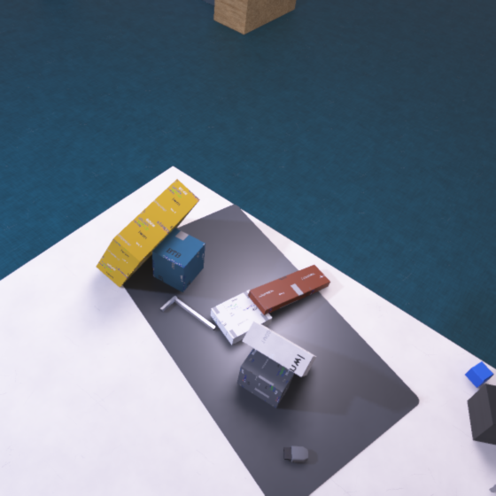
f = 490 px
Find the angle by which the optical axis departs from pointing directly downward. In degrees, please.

41 degrees

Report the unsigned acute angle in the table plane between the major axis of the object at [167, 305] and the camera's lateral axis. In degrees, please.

37 degrees

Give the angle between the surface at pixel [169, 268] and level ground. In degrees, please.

90 degrees

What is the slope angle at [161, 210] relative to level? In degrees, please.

25 degrees

